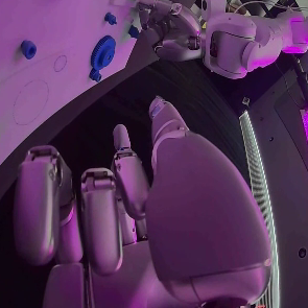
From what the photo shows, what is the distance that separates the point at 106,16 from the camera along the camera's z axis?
0.601 ft

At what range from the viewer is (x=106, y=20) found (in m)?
0.19

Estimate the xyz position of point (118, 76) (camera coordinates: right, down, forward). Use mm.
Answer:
(-116, -201, 426)

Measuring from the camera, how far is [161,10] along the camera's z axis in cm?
19.7

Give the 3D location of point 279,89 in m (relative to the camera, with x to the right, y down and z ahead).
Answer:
(2.143, -0.914, 1.742)

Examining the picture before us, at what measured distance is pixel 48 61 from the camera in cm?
14.3

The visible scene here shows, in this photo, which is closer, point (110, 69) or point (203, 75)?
point (110, 69)

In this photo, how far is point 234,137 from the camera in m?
2.02

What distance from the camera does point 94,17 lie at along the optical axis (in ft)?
0.54

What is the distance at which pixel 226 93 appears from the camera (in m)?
2.33

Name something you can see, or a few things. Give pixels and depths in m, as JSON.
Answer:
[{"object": "disc", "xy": [104, 51], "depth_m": 0.231}]

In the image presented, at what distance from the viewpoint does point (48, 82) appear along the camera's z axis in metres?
0.17

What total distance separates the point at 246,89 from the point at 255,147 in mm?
971

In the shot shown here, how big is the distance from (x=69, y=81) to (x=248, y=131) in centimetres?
262.7

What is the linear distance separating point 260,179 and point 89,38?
78.70 inches

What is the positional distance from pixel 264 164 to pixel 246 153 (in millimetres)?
448

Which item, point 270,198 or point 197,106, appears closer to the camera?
point 270,198

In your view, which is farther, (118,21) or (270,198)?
(270,198)
